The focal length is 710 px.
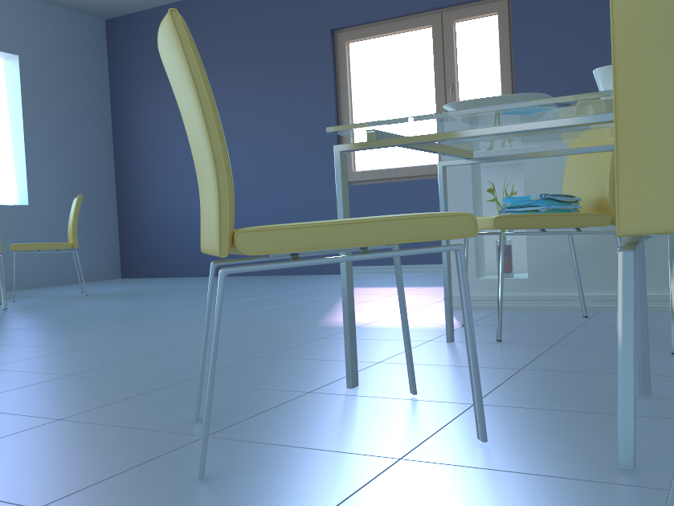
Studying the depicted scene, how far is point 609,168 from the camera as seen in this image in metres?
2.18

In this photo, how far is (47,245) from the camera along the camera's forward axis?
15.9 feet

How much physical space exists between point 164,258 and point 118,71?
185cm

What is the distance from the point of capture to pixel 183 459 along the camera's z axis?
1.17 metres

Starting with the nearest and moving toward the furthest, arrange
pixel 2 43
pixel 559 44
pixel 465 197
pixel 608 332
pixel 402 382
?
pixel 402 382
pixel 608 332
pixel 465 197
pixel 559 44
pixel 2 43

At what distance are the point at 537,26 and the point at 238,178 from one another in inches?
110

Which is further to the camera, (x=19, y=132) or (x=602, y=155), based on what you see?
(x=19, y=132)

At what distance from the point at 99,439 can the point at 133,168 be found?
5846mm

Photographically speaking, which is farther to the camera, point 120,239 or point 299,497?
point 120,239

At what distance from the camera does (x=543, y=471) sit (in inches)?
40.0

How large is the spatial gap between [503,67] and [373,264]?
5.84ft

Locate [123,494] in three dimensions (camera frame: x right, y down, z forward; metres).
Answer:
(-0.31, 0.35, 1.03)

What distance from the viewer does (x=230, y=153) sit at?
247 inches

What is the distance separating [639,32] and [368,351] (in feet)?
4.34

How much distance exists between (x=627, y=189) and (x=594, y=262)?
1.79m

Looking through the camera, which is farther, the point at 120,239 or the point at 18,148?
the point at 120,239

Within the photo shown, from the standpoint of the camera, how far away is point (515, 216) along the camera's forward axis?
2120 mm

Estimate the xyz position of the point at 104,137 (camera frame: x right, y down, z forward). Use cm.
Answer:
(-222, -110, 688)

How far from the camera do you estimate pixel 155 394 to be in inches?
66.2

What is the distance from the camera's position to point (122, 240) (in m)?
6.99

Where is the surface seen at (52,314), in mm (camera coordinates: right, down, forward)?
(-1484, 321, 3776)

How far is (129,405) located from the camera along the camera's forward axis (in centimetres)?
159

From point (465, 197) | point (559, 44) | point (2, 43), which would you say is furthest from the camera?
point (2, 43)
